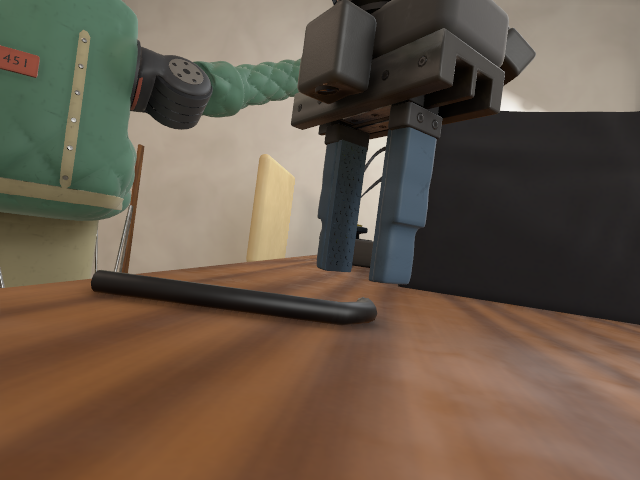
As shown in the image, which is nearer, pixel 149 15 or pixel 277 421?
pixel 277 421

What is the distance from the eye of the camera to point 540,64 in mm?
2297

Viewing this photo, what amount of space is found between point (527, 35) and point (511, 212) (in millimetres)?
2504

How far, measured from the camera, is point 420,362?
148 millimetres

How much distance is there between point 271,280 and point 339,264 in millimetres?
143

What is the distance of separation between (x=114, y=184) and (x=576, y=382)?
80.7 centimetres

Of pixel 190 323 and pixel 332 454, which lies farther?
pixel 190 323

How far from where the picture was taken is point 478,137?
433 millimetres

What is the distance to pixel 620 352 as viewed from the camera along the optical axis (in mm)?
221

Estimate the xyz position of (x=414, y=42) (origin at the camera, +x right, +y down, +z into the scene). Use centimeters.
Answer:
(4.0, -8.3, 15.8)

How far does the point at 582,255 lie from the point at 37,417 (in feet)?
1.490

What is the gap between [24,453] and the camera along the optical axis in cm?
6.4

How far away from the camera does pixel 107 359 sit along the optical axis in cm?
10.9

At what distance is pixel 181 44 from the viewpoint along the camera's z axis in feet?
8.734

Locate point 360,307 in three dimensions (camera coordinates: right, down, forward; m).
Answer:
(0.022, 0.036, 0.200)

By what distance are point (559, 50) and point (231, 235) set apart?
2366 millimetres

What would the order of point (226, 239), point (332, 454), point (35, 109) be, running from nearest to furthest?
1. point (332, 454)
2. point (35, 109)
3. point (226, 239)

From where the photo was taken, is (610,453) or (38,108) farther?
(38,108)

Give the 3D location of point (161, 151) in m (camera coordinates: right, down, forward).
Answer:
(-1.126, -0.629, 2.668)

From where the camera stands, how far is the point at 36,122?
655 mm

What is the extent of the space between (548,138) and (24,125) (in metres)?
0.801

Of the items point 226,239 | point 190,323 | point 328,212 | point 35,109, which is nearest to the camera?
point 190,323

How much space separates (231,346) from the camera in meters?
0.137
